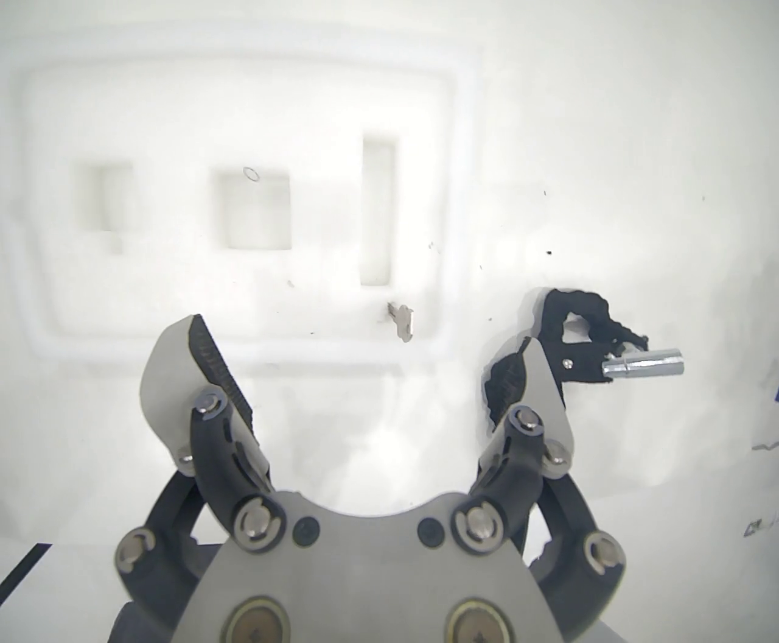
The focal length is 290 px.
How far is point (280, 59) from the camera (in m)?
0.164
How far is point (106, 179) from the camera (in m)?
0.169
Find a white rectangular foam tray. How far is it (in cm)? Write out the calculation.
Pixel: (277, 181)
Opposite edges: (239, 24), (239, 362)
Size in pixels = 362 - 24 = 338 px
Real size: about 22.4 cm
Distance from the camera = focal length * real size / size in pixels = 290 * 22.4 / 338 = 19.2 cm
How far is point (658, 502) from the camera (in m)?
0.355
